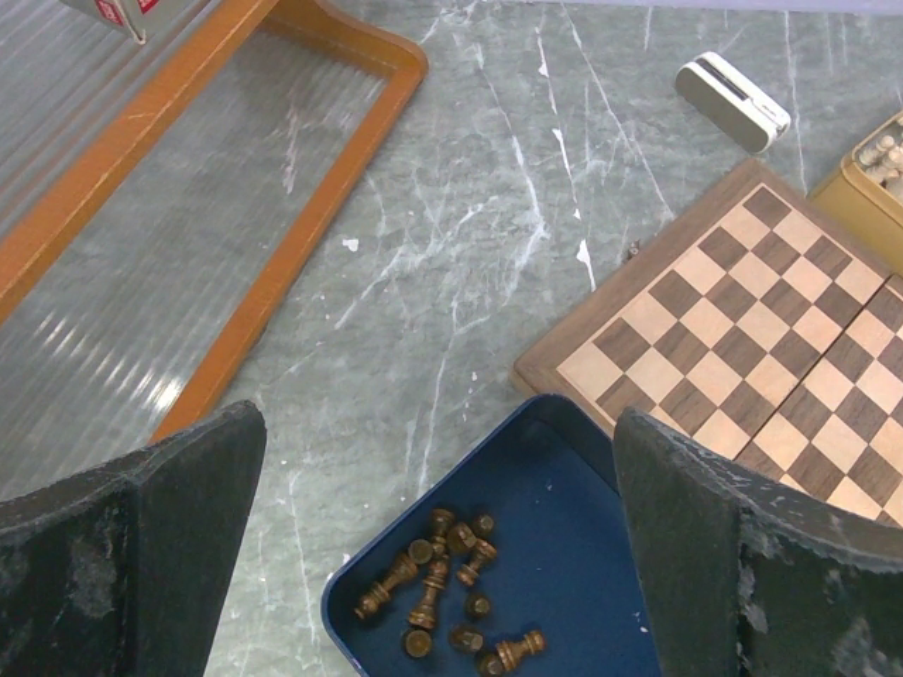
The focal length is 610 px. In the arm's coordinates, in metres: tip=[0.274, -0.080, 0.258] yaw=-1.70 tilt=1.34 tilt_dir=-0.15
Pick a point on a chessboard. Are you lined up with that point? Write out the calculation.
Chessboard: at (755, 334)
Spot straight below the gripper: (400, 544)
Offset right in the image: about 0.244 m
Offset up in the image: about 0.148 m
Image right, in the arm's axes = (cos(yaw), sin(yaw)) = (cos(-1.70), sin(-1.70)) = (-0.129, -0.992)
Image up, in the arm's axes = (-sin(yaw), cos(yaw)) = (0.992, -0.129)
Move = offset right * image right + offset up * image up = 0.244 * (-0.129, -0.992) + 0.148 * (0.992, -0.129) = (0.115, -0.261) m
New position = tip + move = (0.274, -0.080) + (0.115, -0.261) = (0.389, -0.341) m
Length of the move = sqrt(0.115^2 + (-0.261)^2) = 0.285 m
Lined up (within 0.02 m)? 0.285 >= 0.02, so no
